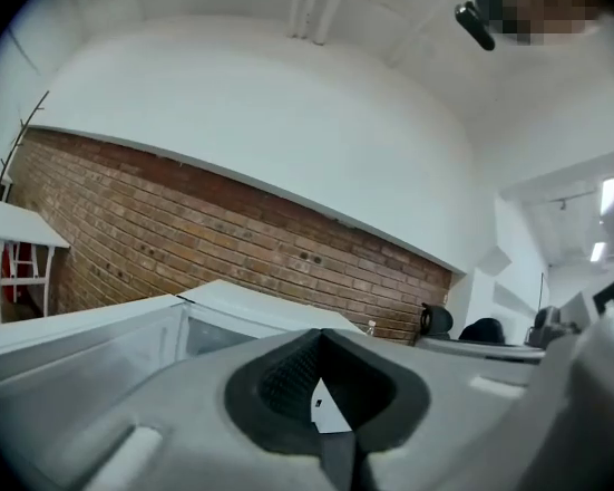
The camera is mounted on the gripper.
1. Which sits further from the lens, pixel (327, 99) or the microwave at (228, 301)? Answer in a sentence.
Pixel (327, 99) sits farther back.
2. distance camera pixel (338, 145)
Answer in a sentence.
Pixel (338, 145) sits about 30.4 in away.
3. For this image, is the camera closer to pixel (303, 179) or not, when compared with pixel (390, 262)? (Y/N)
Y
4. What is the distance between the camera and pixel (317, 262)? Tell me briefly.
32.5 in.
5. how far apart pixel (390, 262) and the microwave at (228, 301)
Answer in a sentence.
It's about 34.6 in.
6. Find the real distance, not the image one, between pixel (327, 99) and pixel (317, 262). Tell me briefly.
Looks like 36.6 in.
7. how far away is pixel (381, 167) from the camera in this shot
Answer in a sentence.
The camera is 32.2 in from pixel (381, 167).
